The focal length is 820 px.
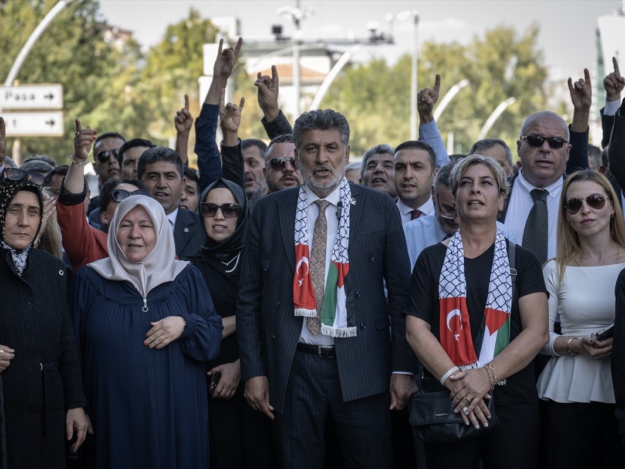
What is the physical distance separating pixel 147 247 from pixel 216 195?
79 cm

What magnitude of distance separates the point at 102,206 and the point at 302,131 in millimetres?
2120

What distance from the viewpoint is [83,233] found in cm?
555

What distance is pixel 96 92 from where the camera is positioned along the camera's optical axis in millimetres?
27235

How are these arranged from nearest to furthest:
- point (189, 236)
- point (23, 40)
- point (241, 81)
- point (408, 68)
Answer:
point (189, 236), point (23, 40), point (241, 81), point (408, 68)

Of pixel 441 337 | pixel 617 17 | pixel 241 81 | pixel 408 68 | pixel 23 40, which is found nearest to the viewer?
pixel 441 337

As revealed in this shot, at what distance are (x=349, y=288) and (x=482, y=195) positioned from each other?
3.03 feet

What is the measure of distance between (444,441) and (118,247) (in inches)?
87.5

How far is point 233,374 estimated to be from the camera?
17.1 ft

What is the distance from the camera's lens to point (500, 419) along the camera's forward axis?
4477 mm

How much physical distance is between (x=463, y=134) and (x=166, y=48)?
20.5 m

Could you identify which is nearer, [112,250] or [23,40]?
[112,250]

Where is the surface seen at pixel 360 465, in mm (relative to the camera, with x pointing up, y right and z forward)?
(-1323, 275, 4677)

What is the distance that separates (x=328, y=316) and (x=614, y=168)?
230cm

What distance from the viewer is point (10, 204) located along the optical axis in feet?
15.1

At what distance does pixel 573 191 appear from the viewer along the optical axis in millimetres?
4927

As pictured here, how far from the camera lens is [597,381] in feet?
15.3

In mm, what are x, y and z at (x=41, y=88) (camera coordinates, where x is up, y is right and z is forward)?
(2379, -4432, 13277)

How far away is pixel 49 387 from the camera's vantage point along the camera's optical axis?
458 cm

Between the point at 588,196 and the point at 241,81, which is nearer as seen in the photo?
the point at 588,196

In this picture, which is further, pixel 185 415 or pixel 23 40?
pixel 23 40

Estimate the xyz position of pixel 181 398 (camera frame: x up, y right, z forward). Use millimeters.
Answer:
(-968, -774, 4813)

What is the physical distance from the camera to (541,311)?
4544 millimetres
